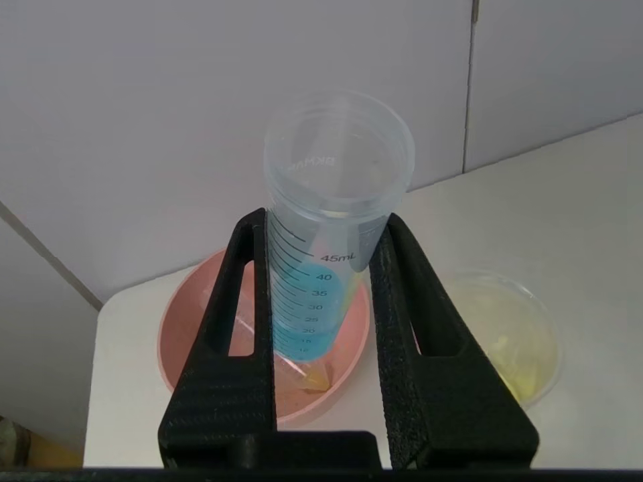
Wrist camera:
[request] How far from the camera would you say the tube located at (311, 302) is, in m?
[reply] Approximately 0.130 m.
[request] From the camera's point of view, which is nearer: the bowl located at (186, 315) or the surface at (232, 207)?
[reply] The bowl located at (186, 315) is closer.
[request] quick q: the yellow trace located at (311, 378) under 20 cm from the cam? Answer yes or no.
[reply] No
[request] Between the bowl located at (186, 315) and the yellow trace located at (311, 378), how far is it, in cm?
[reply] approx 10.6 cm
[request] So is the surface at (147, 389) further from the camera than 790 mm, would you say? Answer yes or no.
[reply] No
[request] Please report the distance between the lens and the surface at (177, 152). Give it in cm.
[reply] About 33.6 cm from the camera.
